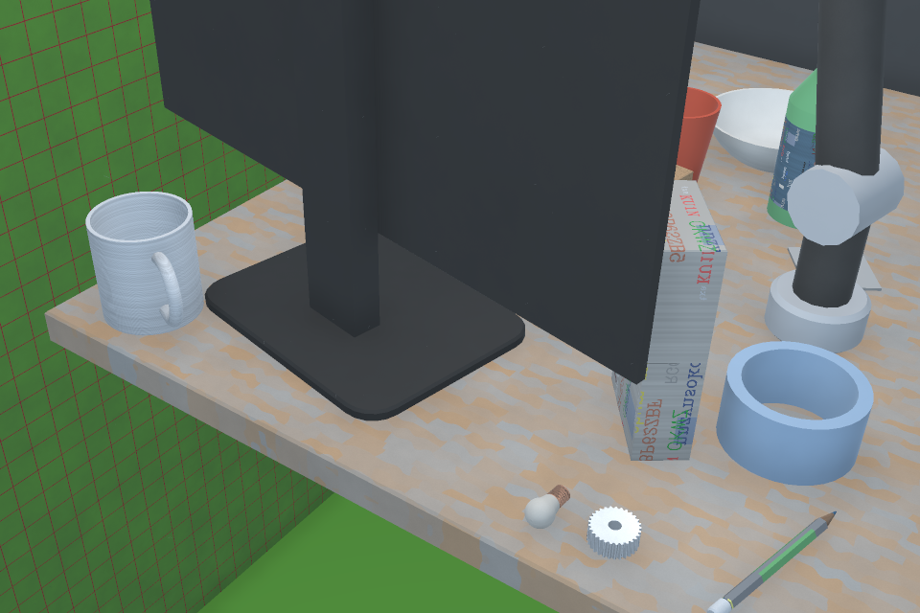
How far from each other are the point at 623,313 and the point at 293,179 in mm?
327

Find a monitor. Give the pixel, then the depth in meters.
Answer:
(446, 170), 0.720 meters

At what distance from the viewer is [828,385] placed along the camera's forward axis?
2.520 feet

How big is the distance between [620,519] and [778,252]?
1.268 feet

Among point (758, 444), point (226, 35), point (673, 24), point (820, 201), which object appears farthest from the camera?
point (226, 35)

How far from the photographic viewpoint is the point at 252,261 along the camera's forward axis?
938mm

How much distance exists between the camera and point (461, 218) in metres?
0.727

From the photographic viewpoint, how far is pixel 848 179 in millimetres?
770

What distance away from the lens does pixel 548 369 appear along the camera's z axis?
0.823 meters

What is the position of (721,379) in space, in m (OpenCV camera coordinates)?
(0.193, 0.054, 0.817)

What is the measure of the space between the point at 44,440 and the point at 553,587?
2.953 ft

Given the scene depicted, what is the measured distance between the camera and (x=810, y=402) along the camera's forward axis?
0.785 m

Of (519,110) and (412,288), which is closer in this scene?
(519,110)

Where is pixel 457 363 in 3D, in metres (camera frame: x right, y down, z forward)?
(-0.002, 0.042, 0.810)

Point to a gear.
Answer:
(613, 533)

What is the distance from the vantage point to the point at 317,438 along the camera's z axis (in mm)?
754

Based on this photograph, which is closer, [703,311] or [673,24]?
[673,24]

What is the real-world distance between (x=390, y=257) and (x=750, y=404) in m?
0.342

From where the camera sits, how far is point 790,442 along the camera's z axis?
707 mm
